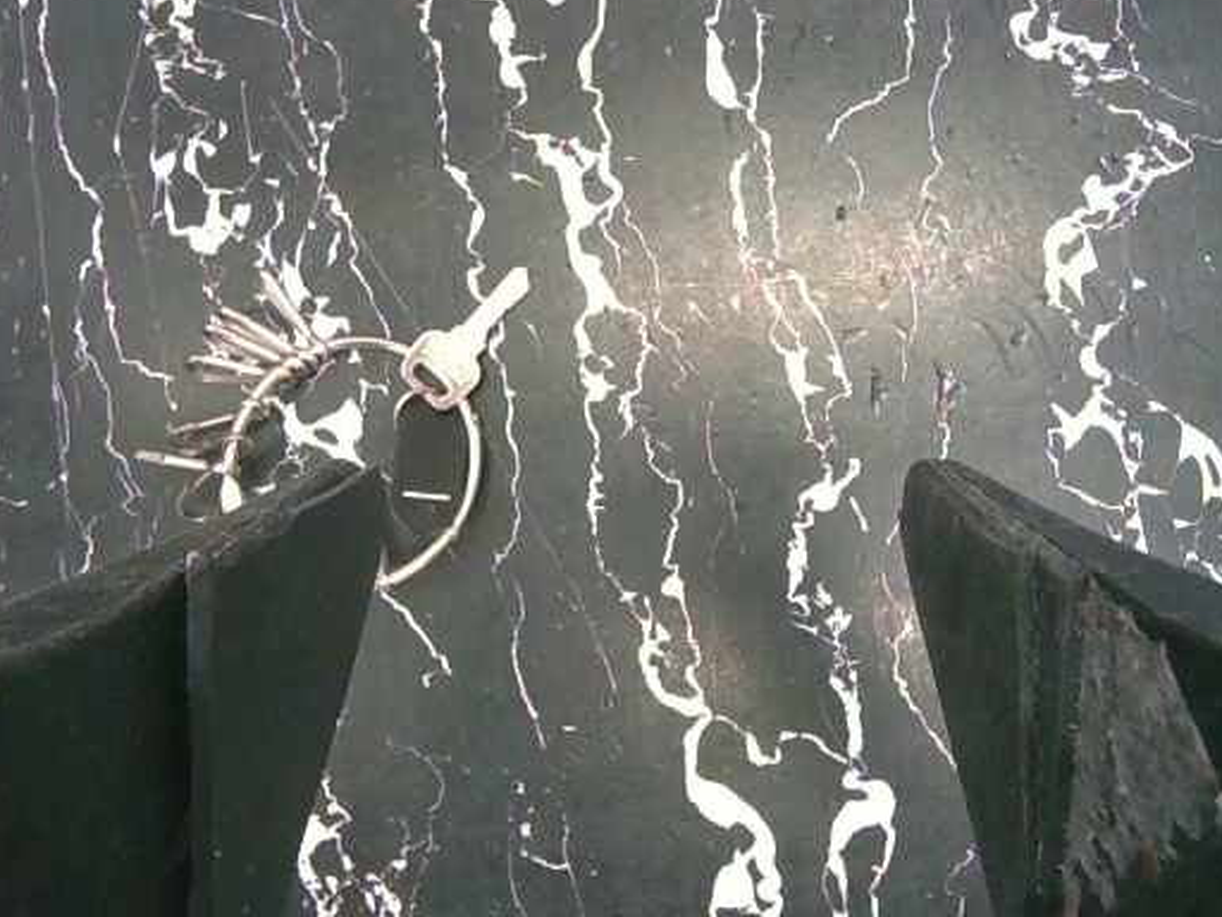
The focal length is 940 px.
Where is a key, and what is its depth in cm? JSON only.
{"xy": [440, 368], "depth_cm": 30.8}
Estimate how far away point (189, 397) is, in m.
0.321
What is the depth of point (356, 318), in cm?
31.6
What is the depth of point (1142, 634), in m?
0.079
